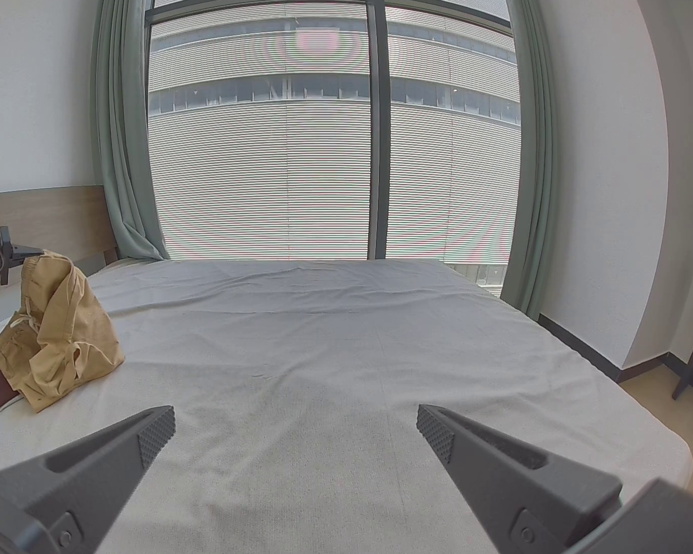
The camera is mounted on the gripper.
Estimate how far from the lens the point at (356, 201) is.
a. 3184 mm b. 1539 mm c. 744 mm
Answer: b. 1539 mm
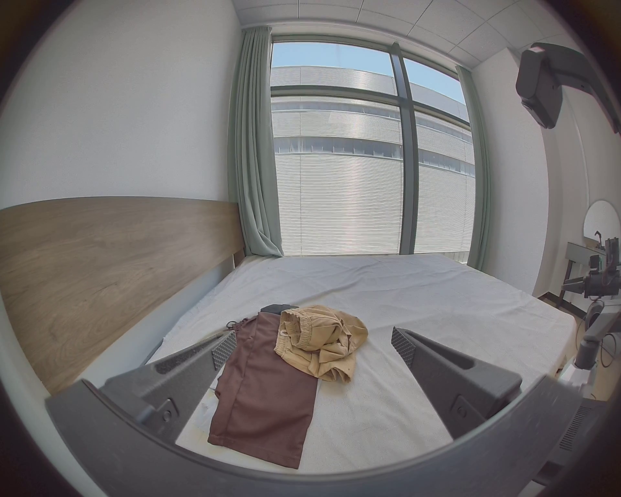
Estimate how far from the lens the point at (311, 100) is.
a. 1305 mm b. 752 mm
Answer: a. 1305 mm
